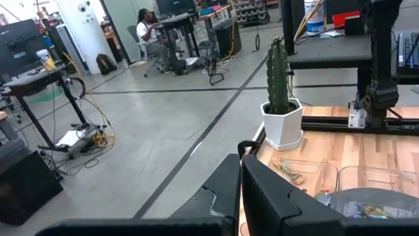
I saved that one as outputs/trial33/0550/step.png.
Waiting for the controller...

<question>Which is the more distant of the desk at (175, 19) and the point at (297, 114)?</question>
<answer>the desk at (175, 19)</answer>
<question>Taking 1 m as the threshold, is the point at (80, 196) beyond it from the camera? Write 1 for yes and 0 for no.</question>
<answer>1</answer>
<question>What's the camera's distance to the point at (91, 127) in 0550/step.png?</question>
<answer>3.28 m</answer>
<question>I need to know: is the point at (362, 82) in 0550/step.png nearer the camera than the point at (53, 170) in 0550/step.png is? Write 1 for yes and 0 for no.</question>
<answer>1</answer>
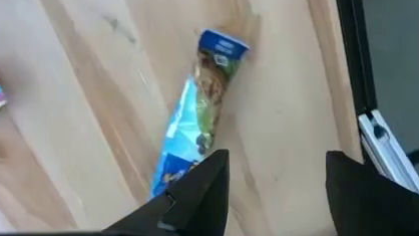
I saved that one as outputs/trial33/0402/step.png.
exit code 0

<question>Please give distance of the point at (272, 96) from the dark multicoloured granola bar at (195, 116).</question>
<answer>0.06 m</answer>
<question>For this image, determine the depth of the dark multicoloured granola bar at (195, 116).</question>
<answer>0.23 m</answer>
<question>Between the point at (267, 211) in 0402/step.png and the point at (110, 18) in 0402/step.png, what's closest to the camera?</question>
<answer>the point at (110, 18) in 0402/step.png</answer>
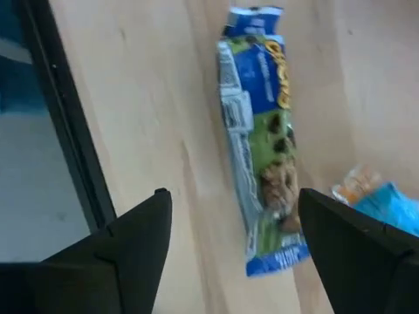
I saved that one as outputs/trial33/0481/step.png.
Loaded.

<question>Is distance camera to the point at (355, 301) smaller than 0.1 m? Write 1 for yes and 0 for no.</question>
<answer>1</answer>
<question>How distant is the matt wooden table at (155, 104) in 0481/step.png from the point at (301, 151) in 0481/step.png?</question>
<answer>0.08 m</answer>
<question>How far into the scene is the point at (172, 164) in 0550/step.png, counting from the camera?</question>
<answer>2.44 m</answer>
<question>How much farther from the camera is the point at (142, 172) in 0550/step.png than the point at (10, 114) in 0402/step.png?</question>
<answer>2.22 m</answer>
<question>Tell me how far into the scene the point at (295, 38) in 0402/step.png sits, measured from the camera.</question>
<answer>0.24 m</answer>
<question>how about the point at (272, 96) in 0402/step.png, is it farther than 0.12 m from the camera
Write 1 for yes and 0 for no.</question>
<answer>1</answer>
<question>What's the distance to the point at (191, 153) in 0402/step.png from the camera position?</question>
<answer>0.22 m</answer>
